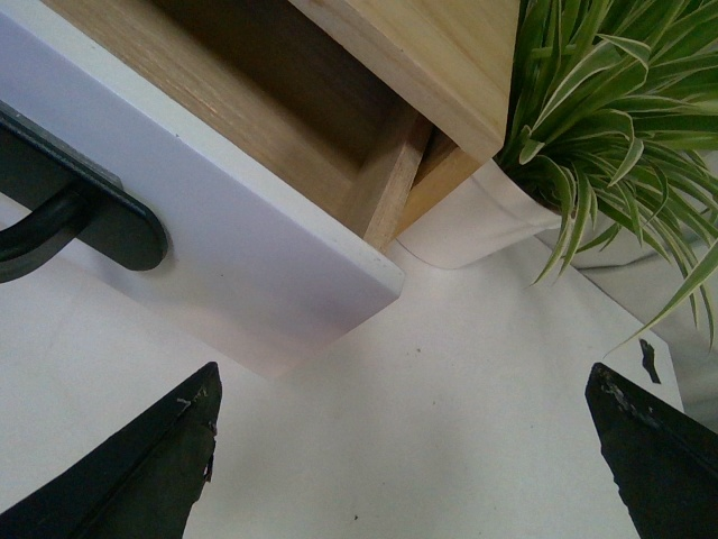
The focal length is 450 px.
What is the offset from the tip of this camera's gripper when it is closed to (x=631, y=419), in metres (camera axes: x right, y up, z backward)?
(0.044, -0.005, 0.015)

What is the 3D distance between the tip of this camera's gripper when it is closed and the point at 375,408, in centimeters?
23.8

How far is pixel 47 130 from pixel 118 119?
2.2 centimetres

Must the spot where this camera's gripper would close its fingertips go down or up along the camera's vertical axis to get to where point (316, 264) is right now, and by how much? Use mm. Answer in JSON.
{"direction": "up", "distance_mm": 25}

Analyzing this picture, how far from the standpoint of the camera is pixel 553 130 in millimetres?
313

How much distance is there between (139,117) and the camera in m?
0.09

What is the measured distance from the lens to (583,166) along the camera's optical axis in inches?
12.50

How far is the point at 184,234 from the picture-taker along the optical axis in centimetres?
11.4

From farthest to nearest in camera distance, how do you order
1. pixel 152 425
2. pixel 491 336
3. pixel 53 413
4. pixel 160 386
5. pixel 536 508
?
1. pixel 491 336
2. pixel 536 508
3. pixel 160 386
4. pixel 53 413
5. pixel 152 425

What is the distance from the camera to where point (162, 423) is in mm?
77

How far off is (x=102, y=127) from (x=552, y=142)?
0.30 m

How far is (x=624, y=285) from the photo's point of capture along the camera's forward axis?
1.941 feet

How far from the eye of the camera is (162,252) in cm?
11.6

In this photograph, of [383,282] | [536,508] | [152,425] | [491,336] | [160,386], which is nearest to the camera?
[152,425]

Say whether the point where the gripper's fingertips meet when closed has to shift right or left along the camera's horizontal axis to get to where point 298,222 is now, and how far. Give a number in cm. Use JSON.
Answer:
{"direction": "left", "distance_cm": 2.1}

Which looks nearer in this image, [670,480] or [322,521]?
[670,480]

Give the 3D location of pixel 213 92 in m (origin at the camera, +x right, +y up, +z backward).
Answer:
(-0.064, 0.080, -0.196)

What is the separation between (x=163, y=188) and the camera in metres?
0.10

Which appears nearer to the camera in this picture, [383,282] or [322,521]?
[383,282]

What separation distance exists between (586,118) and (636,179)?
0.06 metres

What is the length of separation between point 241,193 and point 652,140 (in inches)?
12.45

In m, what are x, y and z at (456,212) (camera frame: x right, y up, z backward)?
(0.078, 0.050, -0.360)

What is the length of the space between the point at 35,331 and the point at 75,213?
0.534 ft

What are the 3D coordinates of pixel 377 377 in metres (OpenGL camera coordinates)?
(0.014, -0.078, -0.339)

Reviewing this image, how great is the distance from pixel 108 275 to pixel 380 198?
9.2 cm

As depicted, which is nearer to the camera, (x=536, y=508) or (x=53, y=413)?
(x=53, y=413)

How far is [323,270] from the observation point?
0.11 m
